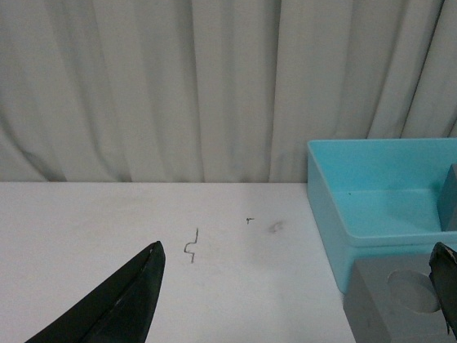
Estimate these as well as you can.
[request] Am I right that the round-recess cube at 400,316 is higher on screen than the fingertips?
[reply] No.
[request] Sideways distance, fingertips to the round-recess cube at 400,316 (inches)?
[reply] 4.4 in right.
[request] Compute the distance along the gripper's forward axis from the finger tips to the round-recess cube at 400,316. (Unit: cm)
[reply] ~10.5 cm.
